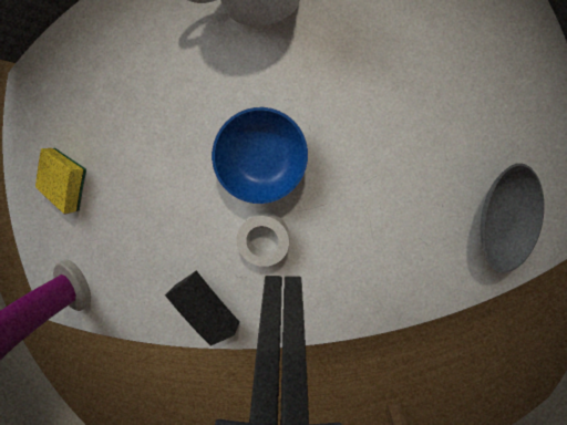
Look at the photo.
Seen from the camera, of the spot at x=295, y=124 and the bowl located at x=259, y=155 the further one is the bowl located at x=259, y=155.
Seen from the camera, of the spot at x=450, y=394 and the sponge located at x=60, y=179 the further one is the spot at x=450, y=394.
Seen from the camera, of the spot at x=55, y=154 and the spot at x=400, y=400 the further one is the spot at x=400, y=400.
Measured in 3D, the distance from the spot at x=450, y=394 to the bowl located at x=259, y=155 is 242.6 centimetres.
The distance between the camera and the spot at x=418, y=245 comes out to 23.9 centimetres.
